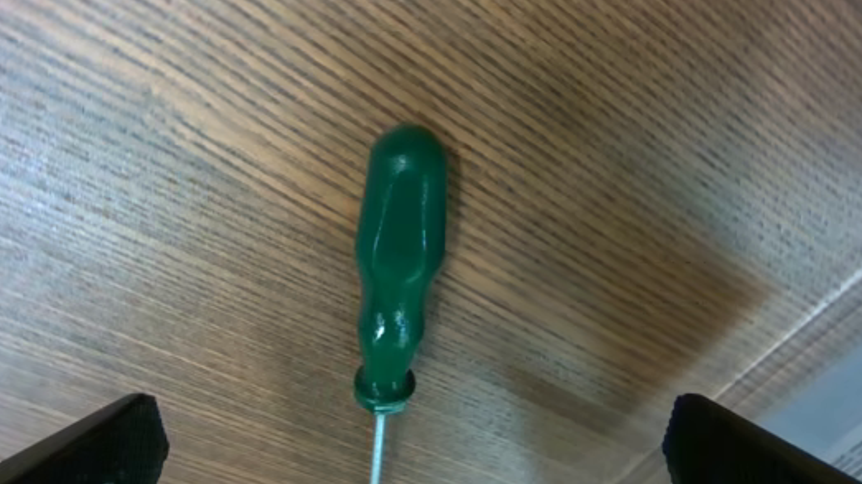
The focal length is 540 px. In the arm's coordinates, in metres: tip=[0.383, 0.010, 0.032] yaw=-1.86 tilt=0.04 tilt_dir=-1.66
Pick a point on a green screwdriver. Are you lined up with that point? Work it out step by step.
Green screwdriver: pixel (406, 191)
Spot straight below the gripper: (412, 325)
Offset right in the picture ≈ -0.001 m
Offset up in the picture ≈ 0.033 m
Picture right, in the arm's axes = (cos(yaw), sin(yaw)) = (cos(-1.86), sin(-1.86)) = (-0.285, -0.958)
Picture up, in the arm's axes = (-sin(yaw), cos(yaw)) = (0.958, -0.285)
Move = offset right × picture right + offset up × picture up = -0.001 × (-0.285, -0.958) + 0.033 × (0.958, -0.285) = (0.032, -0.008) m
New position = tip + move = (0.383, 0.010) + (0.032, -0.008) = (0.415, 0.002) m
Distance to move = √(0.032² + (-0.008)²) = 0.033 m
Lined up (within 0.02 m)? 0.033 ≥ 0.02, so no
